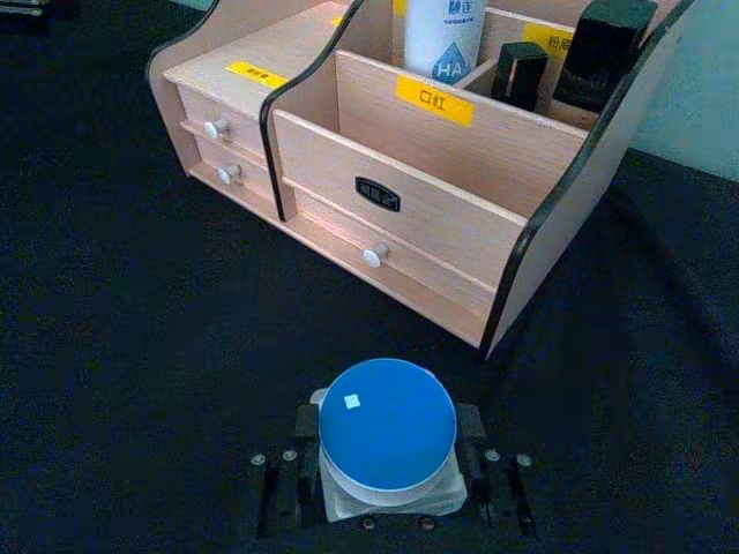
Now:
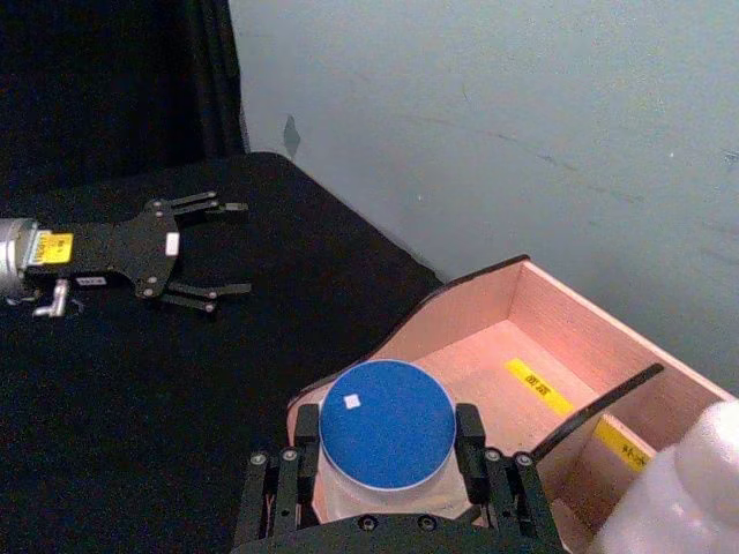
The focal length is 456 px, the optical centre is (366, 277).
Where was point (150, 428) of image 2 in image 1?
[29, 180]
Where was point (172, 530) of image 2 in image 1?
[82, 227]
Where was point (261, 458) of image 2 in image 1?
on the gripper
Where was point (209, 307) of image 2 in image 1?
[36, 12]
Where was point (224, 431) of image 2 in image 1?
[105, 164]
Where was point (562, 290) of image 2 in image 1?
out of view
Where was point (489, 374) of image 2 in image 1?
[317, 29]
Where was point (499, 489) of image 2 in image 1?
on the gripper
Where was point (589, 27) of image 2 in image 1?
out of view
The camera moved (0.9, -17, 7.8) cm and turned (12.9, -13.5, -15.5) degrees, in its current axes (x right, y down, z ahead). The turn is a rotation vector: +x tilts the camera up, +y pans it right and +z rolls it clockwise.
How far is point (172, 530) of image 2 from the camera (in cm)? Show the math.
In image 1: (82, 227)
Lens distortion: small
Corrected for the turn = (82, 227) rotated by (-12.9, 13.5, 15.5) degrees = (223, 277)
Parallax in y = 277 − 530 = -253 px
Pixels from centre = 277 − 277 = 0 px
Depth = (focal length × move down − pixels from centre × move ahead) / parallax = (456 × (-17) − 0 × 7.8) / (-253) = (-7752 − 0) / (-253) = -7752 / (-253) = 30.6 cm
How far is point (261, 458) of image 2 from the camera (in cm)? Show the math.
In image 1: it moves with the camera, so can't triangulate
Depth ≈ 13.5 cm
